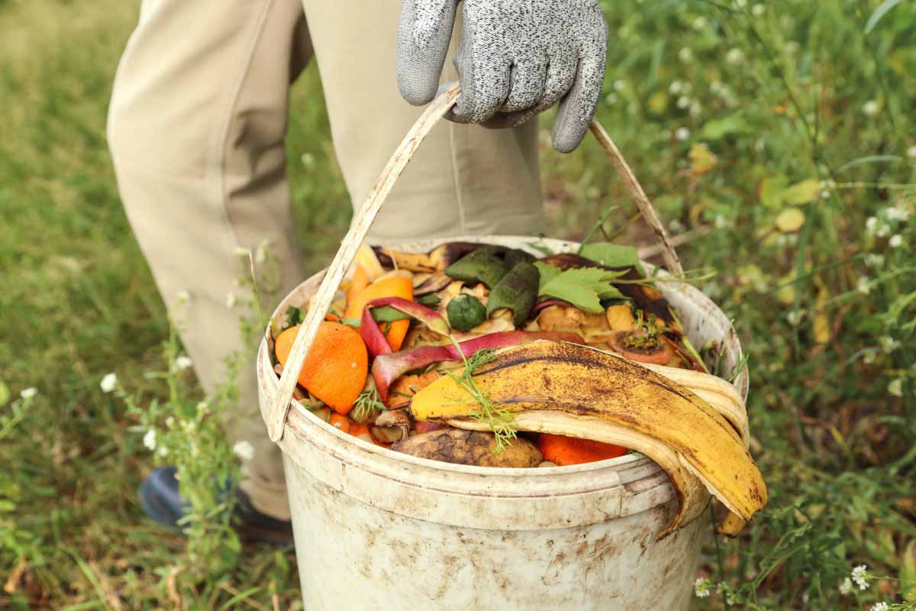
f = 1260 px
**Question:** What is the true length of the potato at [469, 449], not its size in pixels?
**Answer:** About 3 inches

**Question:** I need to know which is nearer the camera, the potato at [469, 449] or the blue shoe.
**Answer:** The potato

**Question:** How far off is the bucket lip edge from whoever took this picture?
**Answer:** About 26 inches

